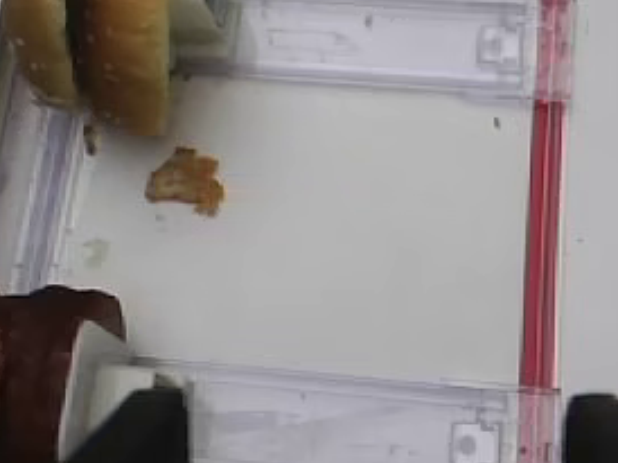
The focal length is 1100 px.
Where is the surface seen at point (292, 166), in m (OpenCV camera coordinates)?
(-0.006, -0.022, 0.368)

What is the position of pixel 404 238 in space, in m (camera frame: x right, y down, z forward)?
(0.031, 0.002, 0.357)

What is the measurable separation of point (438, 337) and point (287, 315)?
4.9 centimetres

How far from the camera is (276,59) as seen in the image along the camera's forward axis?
0.38 meters

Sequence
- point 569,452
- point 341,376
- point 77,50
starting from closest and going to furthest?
point 569,452
point 77,50
point 341,376

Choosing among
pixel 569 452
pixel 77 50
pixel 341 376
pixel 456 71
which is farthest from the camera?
pixel 456 71

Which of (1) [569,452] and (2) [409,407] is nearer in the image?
(1) [569,452]

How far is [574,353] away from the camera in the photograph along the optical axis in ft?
1.12

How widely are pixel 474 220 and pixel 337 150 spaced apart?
0.05m

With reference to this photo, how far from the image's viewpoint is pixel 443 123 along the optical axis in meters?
0.37

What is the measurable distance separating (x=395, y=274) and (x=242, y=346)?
2.12 inches

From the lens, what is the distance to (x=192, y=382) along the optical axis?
35.2 cm

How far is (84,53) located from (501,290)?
5.79 inches

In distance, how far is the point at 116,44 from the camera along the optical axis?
0.31 metres

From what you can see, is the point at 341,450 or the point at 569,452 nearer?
the point at 569,452

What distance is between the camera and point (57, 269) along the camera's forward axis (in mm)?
366

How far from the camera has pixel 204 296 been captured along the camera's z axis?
1.179ft

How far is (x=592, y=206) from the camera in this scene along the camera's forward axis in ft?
1.16

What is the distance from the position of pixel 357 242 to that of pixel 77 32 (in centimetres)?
10.9

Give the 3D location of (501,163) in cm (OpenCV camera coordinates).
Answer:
(6.4, -2.2, 36.0)

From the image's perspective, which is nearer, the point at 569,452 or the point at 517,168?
the point at 569,452

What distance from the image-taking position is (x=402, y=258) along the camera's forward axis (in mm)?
355
